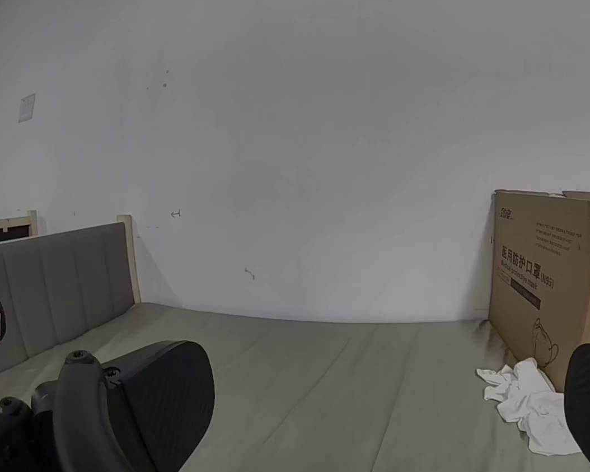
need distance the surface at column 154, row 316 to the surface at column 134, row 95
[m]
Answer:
about 1.0 metres
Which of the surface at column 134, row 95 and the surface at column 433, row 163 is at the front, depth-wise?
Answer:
the surface at column 433, row 163
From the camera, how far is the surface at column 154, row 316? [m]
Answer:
about 1.2 metres
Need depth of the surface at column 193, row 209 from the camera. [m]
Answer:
about 1.3 metres
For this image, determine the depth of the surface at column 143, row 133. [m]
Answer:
about 1.3 metres
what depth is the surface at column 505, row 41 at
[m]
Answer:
about 0.9 metres
